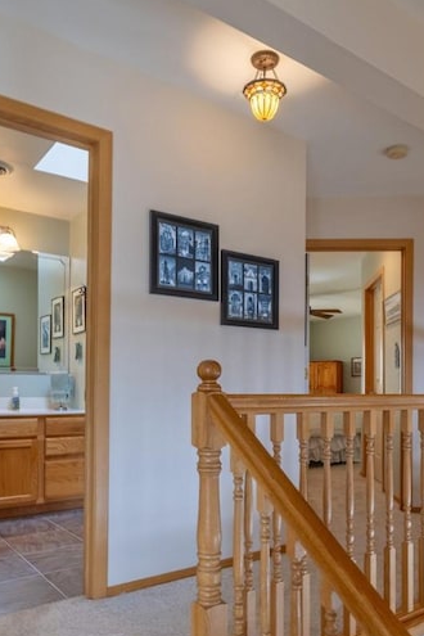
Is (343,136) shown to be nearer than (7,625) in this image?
No

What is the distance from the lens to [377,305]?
588cm

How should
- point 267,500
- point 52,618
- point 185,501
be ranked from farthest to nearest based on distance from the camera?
point 185,501
point 52,618
point 267,500

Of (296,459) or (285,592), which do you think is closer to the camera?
(285,592)

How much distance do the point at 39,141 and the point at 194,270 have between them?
4.70ft

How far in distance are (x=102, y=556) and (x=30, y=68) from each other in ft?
6.87

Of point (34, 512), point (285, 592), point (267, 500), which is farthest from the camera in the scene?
point (34, 512)

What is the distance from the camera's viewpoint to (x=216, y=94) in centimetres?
291

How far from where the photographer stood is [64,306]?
495 cm

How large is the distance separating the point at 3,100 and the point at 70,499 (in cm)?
310

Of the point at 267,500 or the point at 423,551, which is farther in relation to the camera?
the point at 423,551

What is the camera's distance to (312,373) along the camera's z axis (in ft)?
33.6

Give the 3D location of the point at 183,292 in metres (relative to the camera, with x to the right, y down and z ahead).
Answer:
(-0.14, -0.11, 2.73)

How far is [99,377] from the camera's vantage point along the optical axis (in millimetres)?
2416

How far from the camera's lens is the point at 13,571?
110 inches

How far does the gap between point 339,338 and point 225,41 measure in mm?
8548

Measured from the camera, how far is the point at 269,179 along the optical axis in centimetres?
318

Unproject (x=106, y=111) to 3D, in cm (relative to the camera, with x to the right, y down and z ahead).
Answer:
(-47, -92, 262)

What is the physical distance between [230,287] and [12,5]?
1.48 m

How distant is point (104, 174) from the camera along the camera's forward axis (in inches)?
101

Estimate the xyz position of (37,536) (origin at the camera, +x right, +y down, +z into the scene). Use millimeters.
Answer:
(-1184, 1505, 3578)

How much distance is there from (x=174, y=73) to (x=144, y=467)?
188 cm

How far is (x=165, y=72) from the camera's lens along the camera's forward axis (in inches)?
108
